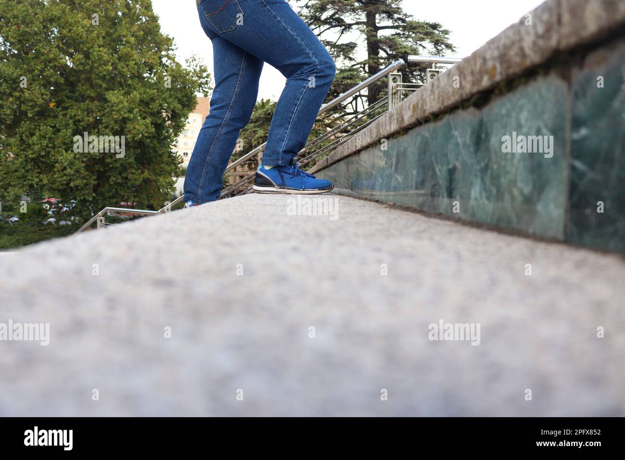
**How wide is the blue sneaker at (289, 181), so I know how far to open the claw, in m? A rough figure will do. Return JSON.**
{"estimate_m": 0.12}

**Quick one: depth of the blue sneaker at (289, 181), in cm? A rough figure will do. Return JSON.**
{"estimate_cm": 218}

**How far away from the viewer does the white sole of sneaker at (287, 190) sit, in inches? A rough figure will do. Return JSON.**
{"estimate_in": 86}

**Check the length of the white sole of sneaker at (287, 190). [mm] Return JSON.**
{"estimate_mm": 280}

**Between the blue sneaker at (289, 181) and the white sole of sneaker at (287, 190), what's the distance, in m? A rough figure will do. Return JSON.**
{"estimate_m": 0.03}

